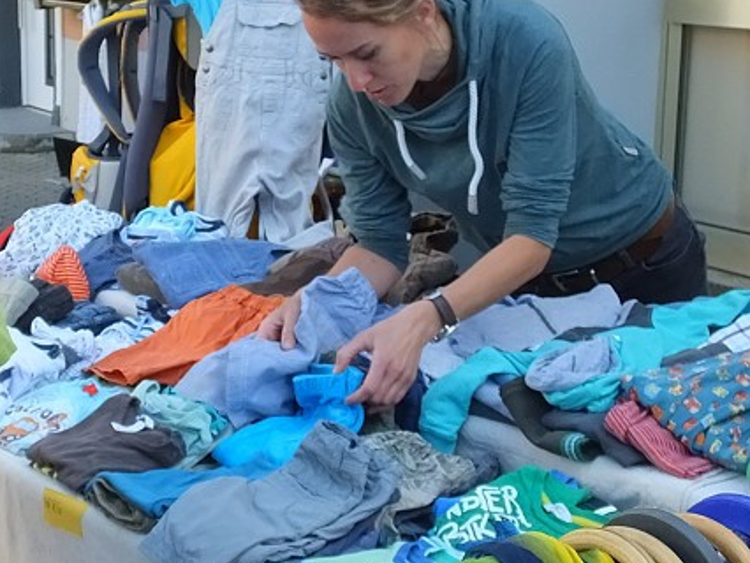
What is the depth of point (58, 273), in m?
3.994
